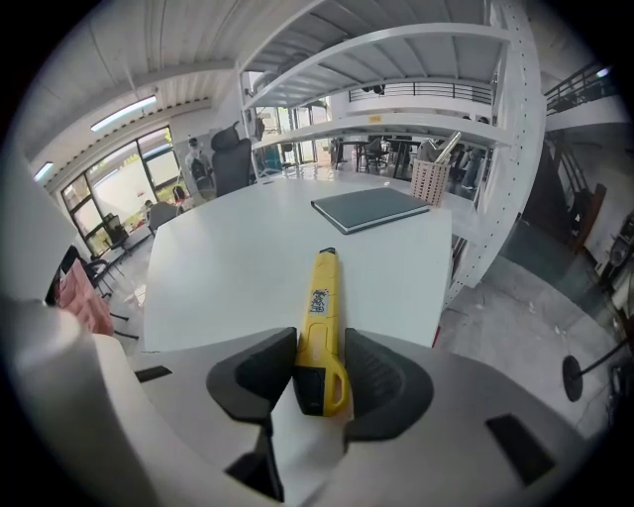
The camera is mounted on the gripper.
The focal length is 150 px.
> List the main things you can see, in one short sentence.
A yellow utility knife, black gripper jaws, a white table, a dark notebook, a woven basket, white metal shelves, chairs and windows.
> Depth of point column 217, row 296 from the viewer?
0.155 meters
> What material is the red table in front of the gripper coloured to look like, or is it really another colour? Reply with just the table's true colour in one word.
White
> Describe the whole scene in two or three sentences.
A gripper with black jaws is over a white table in a bright indoor workspace. White metal shelving stands by the table, and office chairs and large windows are visible in the background.
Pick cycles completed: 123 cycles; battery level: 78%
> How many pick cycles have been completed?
123 cycles
